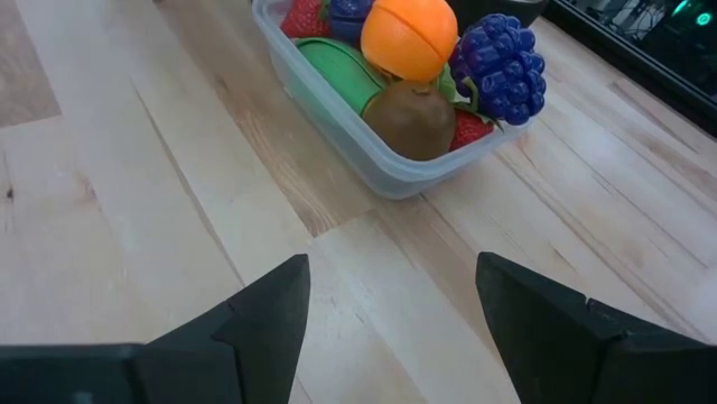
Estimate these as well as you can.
Operator: Could you estimate how far the smooth orange is from the camera?
A: 18.7 cm B: 12.2 cm
Robot: A
Operator: Can the hand, opened 3 cm, get around the fuzzy brown kiwi?
A: No B: Yes
Robot: A
Operator: Estimate depth: the fuzzy brown kiwi.
A: 28.2 cm B: 18.5 cm
Robot: B
Operator: So how far is the smooth orange near (409, 36) from the fuzzy brown kiwi near (408, 119)?
A: 4.4 cm B: 2.8 cm
Robot: A
